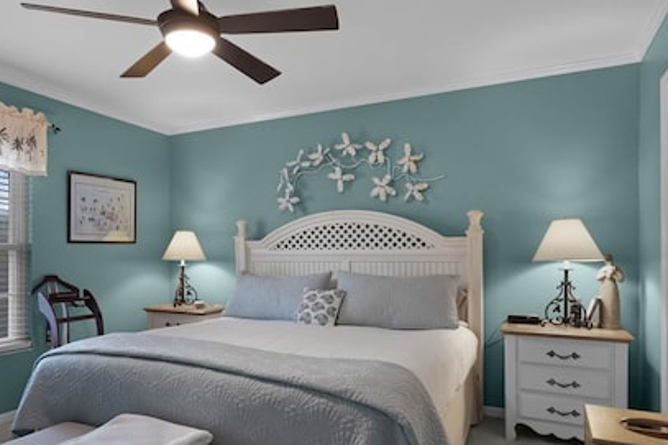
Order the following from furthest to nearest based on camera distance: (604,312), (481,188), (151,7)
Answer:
(481,188)
(604,312)
(151,7)

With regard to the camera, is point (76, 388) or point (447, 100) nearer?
point (76, 388)

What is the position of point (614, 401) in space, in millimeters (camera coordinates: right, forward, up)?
(1660, 2986, -1074)

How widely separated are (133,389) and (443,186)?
279 centimetres

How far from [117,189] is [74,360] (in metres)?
2.40

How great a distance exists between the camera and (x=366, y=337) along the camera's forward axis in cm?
287

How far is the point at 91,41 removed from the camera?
118 inches

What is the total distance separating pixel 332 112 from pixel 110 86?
6.14 ft

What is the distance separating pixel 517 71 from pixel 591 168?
0.87 m

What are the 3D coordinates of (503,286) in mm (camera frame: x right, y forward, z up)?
(1252, 3720, -489)

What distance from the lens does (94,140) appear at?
164 inches

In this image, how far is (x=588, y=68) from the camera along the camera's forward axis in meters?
3.56

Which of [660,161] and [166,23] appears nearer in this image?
[166,23]

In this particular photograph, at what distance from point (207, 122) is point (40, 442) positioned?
3.53m

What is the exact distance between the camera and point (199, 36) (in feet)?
6.93

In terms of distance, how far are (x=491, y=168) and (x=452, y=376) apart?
71.2 inches

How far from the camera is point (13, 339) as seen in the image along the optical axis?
3389 millimetres

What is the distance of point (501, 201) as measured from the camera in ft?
12.4

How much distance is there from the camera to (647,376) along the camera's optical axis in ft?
10.2

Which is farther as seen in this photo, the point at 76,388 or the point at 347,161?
the point at 347,161

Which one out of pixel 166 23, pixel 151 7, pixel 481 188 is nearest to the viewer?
pixel 166 23

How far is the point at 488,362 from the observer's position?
370cm

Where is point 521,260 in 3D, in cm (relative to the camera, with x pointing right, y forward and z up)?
(137, 369, -29)
